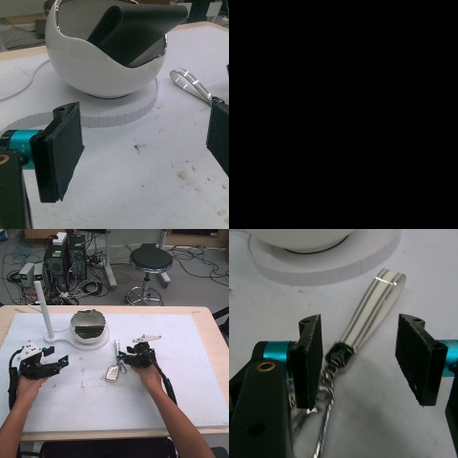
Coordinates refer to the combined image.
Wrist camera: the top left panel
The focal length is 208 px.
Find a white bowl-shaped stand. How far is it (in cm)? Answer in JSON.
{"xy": [101, 67], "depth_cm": 19.2}
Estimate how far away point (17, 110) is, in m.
0.22
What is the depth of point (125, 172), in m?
0.19
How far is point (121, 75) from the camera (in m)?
0.20
